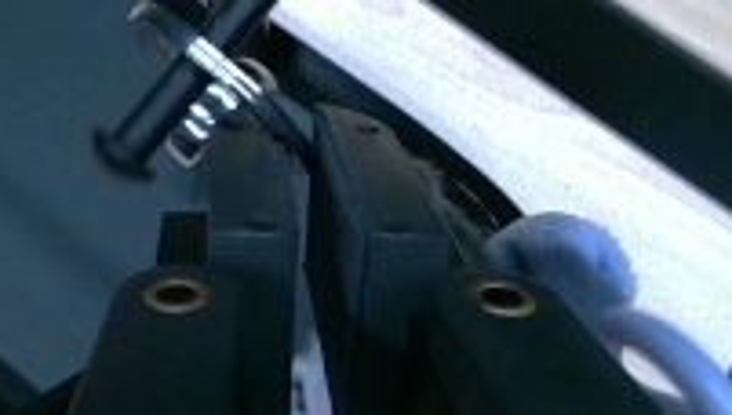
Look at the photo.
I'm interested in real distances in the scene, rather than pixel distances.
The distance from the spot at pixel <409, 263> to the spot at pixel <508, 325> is 1.2 cm.
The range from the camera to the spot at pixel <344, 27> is 27.7 cm.
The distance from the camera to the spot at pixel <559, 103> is 28.0 cm.
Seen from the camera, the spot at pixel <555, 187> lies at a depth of 27.8 cm.
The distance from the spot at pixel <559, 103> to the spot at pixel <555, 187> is 2.8 cm.
